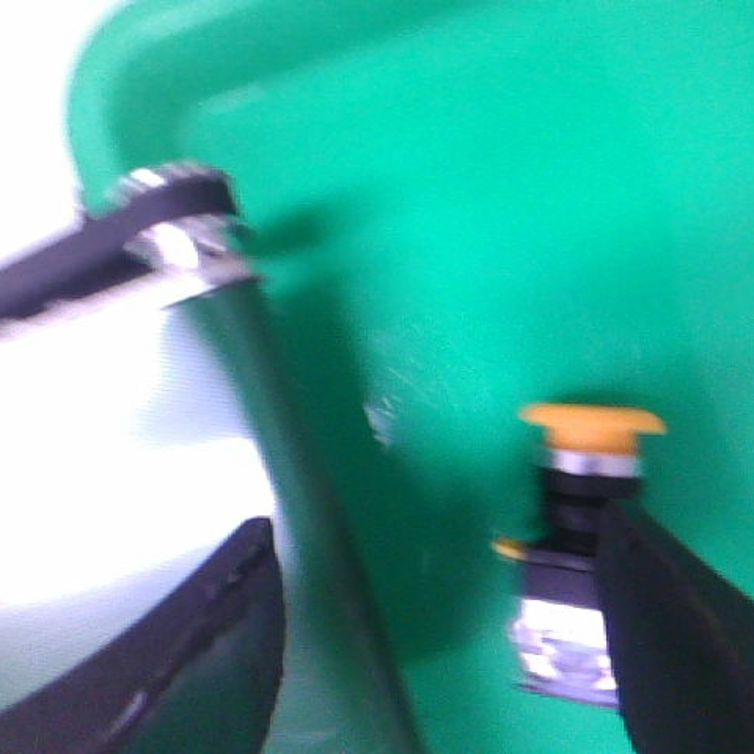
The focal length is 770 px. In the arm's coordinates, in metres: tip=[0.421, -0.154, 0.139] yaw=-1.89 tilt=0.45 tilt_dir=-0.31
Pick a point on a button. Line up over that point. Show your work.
Button: at (581, 536)
Spot straight below the gripper: (451, 500)
Offset right in the image ≈ 0.034 m
Offset up in the image ≈ -0.009 m
Image right, in the arm's axes = (cos(yaw), sin(yaw)) = (cos(-1.89), sin(-1.89)) = (-0.314, -0.949)
Image up, in the arm's axes = (-sin(yaw), cos(yaw)) = (0.949, -0.314)
Move = offset right × image right + offset up × image up = 0.034 × (-0.314, -0.949) + (-0.009) × (0.949, -0.314) = (-0.019, -0.029) m
Goal = tip + move = (0.421, -0.154) + (-0.019, -0.029) = (0.402, -0.183) m
Distance to move = √((-0.019)² + (-0.029)²) = 0.035 m
Lined up already (within 0.02 m)? 0.035 ≥ 0.02, so no
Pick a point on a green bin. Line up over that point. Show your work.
Green bin: at (563, 189)
Spot straight below the gripper: (451, 500)
Offset right in the image ≈ 0.036 m
Offset up in the image ≈ 0.094 m
Image right, in the arm's axes = (cos(yaw), sin(yaw)) = (cos(-1.89), sin(-1.89)) = (-0.314, -0.949)
Image up, in the arm's axes = (-sin(yaw), cos(yaw)) = (0.949, -0.314)
Move = offset right × image right + offset up × image up = 0.036 × (-0.314, -0.949) + 0.094 × (0.949, -0.314) = (0.078, -0.064) m
Goal = tip + move = (0.421, -0.154) + (0.078, -0.064) = (0.499, -0.218) m
Distance to move = √(0.078² + (-0.064)²) = 0.101 m
Lined up already (within 0.02 m)? 0.101 ≥ 0.02, so no
